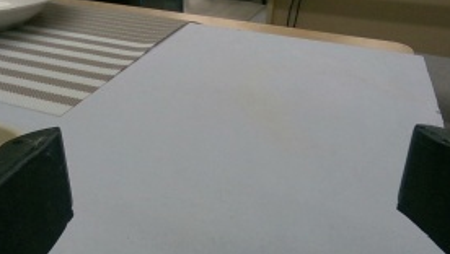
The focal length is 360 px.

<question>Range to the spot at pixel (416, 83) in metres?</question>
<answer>0.306</answer>
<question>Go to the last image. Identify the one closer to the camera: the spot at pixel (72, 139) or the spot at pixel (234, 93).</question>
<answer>spot at pixel (72, 139)</answer>
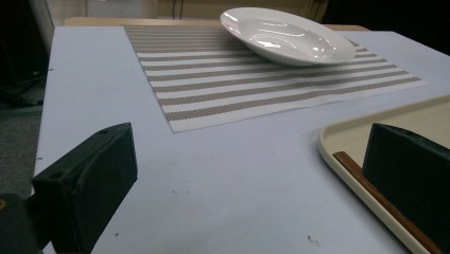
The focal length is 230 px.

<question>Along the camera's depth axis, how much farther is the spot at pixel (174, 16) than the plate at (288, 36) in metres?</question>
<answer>0.982</answer>
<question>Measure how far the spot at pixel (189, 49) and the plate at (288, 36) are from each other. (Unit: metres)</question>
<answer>0.194</answer>
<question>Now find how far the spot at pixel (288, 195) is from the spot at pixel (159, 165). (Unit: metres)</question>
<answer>0.099</answer>
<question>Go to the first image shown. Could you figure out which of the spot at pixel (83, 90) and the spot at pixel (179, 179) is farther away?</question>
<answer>spot at pixel (83, 90)</answer>
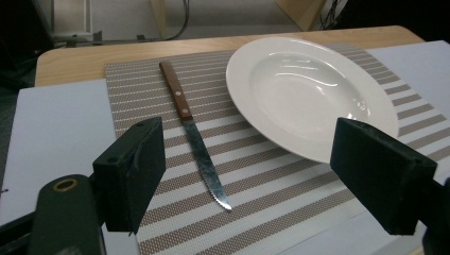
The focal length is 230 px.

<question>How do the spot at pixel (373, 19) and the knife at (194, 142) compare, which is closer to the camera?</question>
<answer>knife at (194, 142)</answer>
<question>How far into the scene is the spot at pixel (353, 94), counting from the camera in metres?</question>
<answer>0.310</answer>
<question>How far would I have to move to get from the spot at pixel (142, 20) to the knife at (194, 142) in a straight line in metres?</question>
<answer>1.462</answer>
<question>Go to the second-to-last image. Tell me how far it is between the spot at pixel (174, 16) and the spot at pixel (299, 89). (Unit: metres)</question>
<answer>1.329</answer>
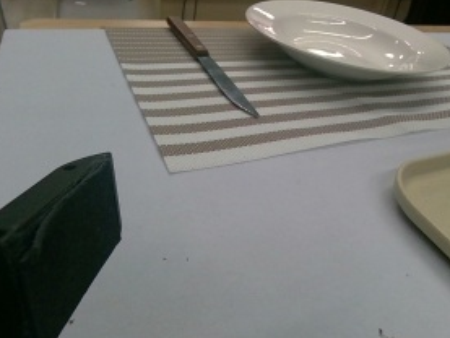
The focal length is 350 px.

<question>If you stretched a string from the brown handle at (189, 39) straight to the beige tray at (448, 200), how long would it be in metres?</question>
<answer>0.272</answer>
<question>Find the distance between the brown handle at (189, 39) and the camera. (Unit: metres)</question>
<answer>0.353</answer>
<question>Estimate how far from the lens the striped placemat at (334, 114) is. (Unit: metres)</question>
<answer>0.277</answer>
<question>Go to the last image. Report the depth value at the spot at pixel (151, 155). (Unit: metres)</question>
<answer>0.216</answer>
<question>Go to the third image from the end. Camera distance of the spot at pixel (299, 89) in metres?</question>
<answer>0.296</answer>
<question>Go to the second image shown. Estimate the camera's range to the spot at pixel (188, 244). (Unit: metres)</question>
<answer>0.135</answer>
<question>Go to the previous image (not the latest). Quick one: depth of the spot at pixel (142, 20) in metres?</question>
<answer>1.439</answer>
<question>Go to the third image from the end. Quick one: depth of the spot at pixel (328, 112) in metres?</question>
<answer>0.267</answer>
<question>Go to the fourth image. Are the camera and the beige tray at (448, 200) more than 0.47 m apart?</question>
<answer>Nope</answer>
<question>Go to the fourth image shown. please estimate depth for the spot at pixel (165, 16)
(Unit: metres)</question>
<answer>1.460</answer>
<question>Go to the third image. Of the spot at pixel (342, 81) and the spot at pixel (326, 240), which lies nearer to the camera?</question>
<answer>spot at pixel (326, 240)</answer>
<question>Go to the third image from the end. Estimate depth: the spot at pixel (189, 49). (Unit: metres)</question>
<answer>0.329</answer>
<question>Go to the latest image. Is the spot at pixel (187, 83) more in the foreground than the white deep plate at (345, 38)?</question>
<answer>Yep</answer>
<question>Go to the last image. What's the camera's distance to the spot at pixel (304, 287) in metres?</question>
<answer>0.153</answer>
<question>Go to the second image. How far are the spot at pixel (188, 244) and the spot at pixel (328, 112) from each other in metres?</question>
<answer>0.212</answer>
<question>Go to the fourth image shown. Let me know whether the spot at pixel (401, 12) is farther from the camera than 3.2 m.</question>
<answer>Nope</answer>
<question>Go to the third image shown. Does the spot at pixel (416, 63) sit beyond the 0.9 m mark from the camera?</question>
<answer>Nope</answer>
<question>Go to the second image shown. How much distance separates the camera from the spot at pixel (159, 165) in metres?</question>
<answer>0.173</answer>
